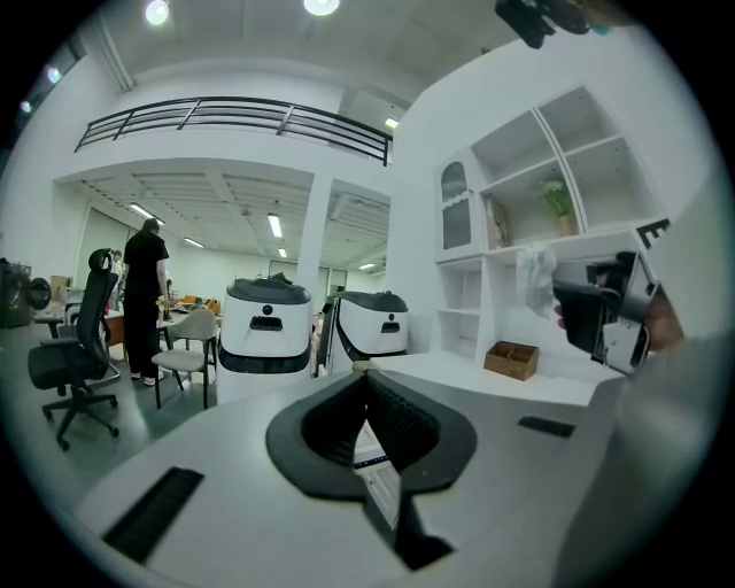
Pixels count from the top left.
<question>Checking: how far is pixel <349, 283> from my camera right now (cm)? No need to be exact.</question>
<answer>523 cm.</answer>
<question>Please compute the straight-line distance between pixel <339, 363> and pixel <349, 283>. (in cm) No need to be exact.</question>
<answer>418 cm.</answer>
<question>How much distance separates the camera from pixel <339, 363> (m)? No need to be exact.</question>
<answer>1.13 m.</answer>
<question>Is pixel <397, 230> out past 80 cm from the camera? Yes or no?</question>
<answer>Yes.</answer>
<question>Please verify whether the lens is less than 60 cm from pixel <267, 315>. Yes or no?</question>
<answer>No.</answer>
